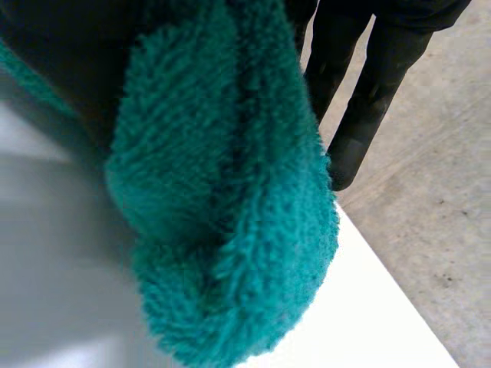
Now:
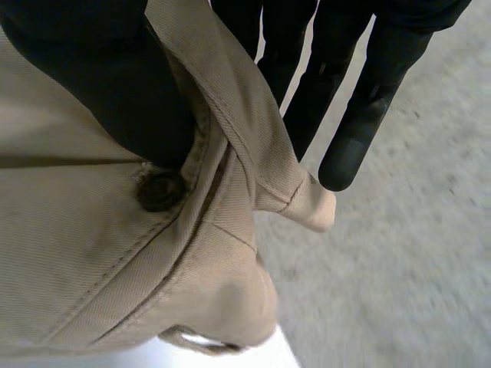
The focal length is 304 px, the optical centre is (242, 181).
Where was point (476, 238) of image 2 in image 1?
out of view
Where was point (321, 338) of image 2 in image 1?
out of view
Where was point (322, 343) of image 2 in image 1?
out of view
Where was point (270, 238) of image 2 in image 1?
[411, 241]
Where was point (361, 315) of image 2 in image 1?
out of view
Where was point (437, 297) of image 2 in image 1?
out of view
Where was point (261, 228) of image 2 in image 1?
[399, 232]
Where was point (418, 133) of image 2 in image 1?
out of view
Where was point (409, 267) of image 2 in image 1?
out of view
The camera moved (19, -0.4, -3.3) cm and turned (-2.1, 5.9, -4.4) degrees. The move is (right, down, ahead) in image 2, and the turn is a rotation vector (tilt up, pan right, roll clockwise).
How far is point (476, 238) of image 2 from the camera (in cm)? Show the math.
In image 1: out of view, so can't triangulate
Depth by eye ≈ 48.3 cm
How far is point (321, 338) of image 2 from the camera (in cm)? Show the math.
In image 1: out of view, so can't triangulate
Depth by eye ≈ 55.7 cm
